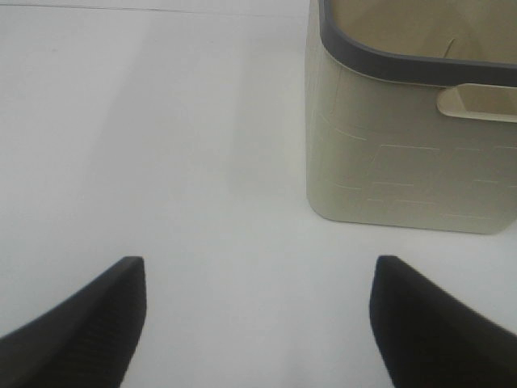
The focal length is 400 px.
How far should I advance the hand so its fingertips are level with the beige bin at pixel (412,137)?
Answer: 195 millimeters
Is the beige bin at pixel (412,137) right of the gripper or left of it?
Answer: right
